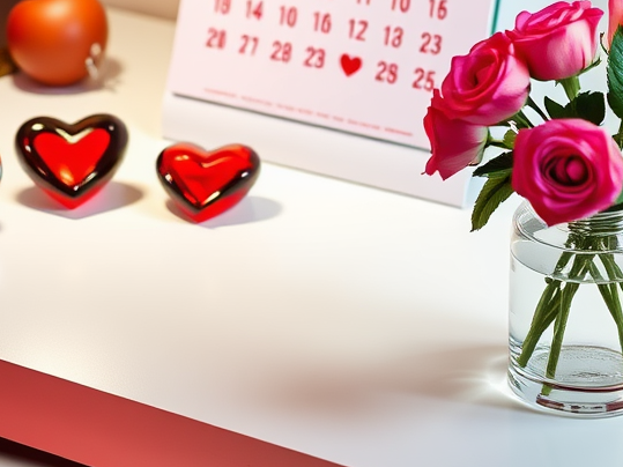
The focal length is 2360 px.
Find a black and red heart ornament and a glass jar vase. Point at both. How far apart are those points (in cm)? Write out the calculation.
Black and red heart ornament: at (72, 153), depth ≈ 129.0 cm
Glass jar vase: at (587, 311), depth ≈ 113.3 cm
Gap across the image ≈ 27.0 cm
Depth gap = 129.0 - 113.3 = 15.7 cm
Distance = sqrt(gap across the image^2 + depth gap^2) = sqrt(27.0^2 + 15.7^2) = 31.2 cm
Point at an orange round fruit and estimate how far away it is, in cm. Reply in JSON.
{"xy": [57, 32], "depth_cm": 140.1}
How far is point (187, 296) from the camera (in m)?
1.203
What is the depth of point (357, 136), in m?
1.312
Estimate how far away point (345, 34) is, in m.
1.323
